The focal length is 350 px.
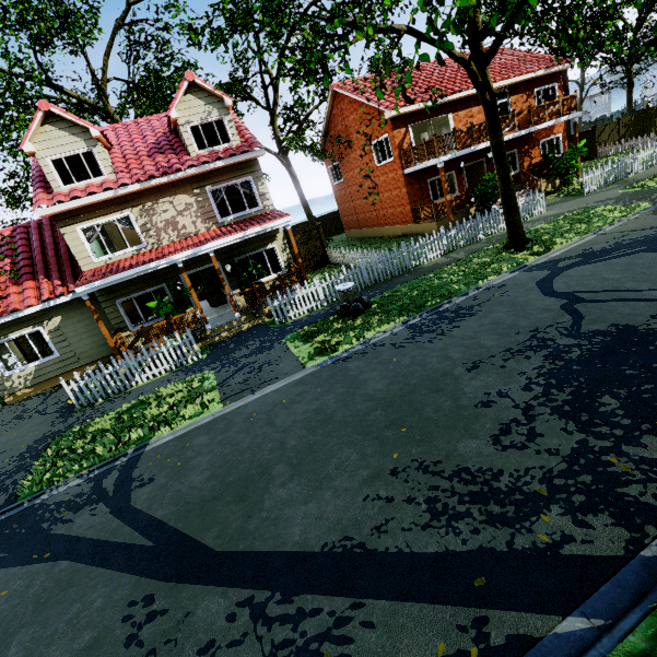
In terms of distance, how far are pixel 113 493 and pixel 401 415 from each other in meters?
5.65

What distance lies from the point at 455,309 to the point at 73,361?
15237 mm

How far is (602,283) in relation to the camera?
8385mm

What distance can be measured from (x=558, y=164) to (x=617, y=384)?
1901 cm

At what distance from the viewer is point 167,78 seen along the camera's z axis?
28.4m

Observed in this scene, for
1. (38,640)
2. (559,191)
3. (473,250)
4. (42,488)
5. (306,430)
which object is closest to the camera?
(38,640)

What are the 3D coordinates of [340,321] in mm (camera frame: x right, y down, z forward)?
(394, -221, 11388)

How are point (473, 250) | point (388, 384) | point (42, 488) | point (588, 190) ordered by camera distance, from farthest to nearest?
point (588, 190) → point (473, 250) → point (42, 488) → point (388, 384)

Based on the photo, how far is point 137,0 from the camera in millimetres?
24364

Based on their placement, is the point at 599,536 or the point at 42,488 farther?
the point at 42,488

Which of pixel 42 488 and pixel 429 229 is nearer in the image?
pixel 42 488

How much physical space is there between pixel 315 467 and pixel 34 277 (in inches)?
592

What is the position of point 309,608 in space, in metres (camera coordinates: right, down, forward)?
(-0.19, 2.94, 3.73)

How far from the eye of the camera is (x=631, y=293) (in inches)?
297

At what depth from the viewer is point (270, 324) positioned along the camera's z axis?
1350 centimetres

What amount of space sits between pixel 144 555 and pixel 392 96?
72.2ft

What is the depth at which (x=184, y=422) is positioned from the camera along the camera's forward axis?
8414 millimetres

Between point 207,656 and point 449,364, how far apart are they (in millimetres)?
5789

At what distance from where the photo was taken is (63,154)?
40.9ft

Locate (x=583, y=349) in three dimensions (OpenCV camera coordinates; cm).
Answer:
(459, 37, 630)

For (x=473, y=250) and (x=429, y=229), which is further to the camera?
(x=429, y=229)

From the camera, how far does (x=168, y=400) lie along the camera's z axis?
377 inches

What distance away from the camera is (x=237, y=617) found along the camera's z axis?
388 cm
